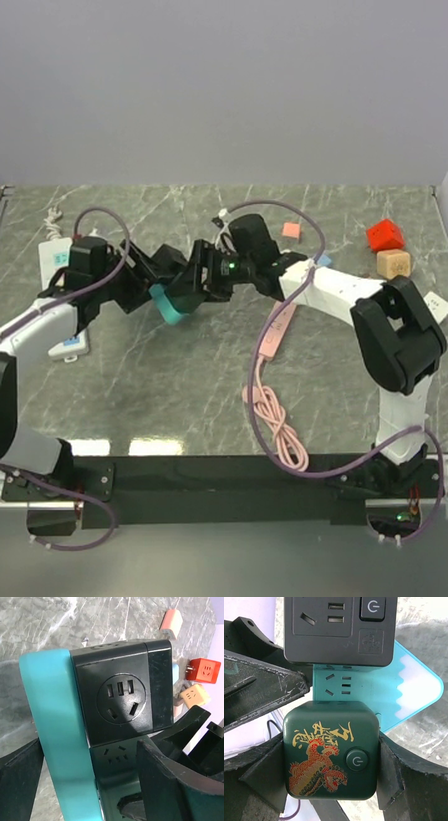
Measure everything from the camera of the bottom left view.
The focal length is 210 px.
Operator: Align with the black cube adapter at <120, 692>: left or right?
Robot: Right.
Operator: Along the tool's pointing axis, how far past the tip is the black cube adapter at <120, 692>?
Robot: Approximately 1.0 cm.
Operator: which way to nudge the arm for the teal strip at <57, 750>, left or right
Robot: Left.
